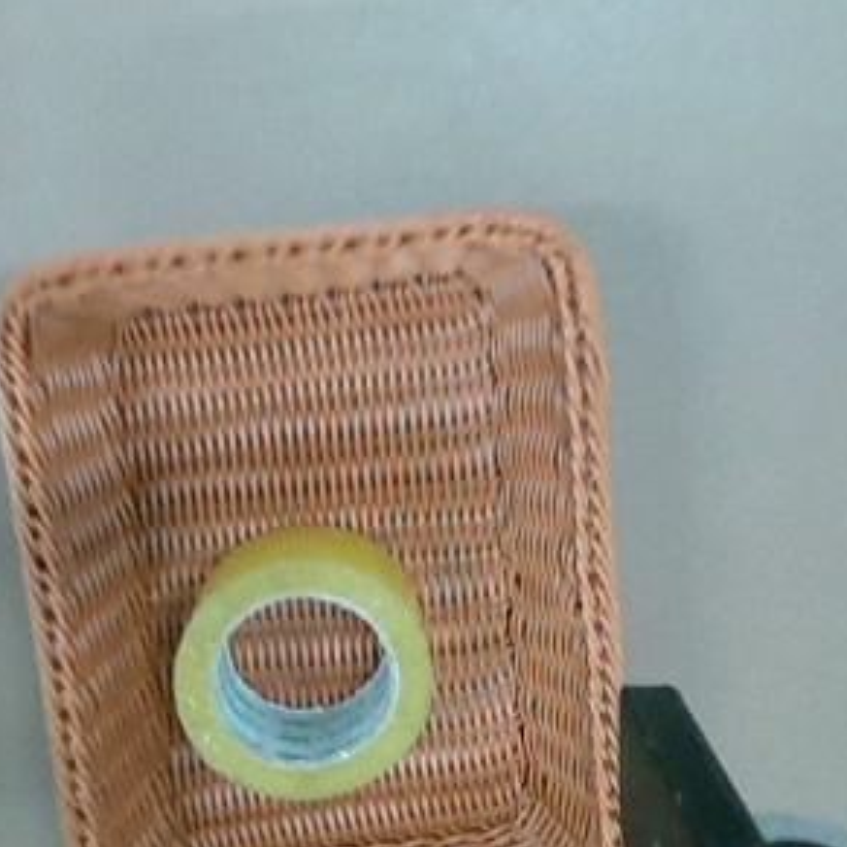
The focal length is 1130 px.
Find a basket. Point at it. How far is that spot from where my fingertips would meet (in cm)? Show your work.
Where the fingertips would meet: at (288, 708), depth ≈ 16.4 cm
Basket: at (391, 382), depth ≈ 51.0 cm
Ahead = object depth - fingertip depth = 51.0 - 16.4 = 34.6 cm
Right of the fingertips ≈ 2.4 cm
Down from the fingertips ≈ -2.2 cm
Total distance = √(ahead² + right² + down²) = √(34.6² + 2.4² + (-2.2)²) = 34.8 cm
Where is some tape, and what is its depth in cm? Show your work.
Pixel: (286, 752)
Edges: (304, 528), (304, 798)
Size in the image = 798 - 528 = 270 px
True size ≈ 11.8 cm
Depth = focal length · true size / size in the image = 1130 · 11.8 / 270 = 49.4 cm
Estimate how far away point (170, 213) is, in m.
0.502
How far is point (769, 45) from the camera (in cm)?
49.1
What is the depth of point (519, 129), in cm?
49.7
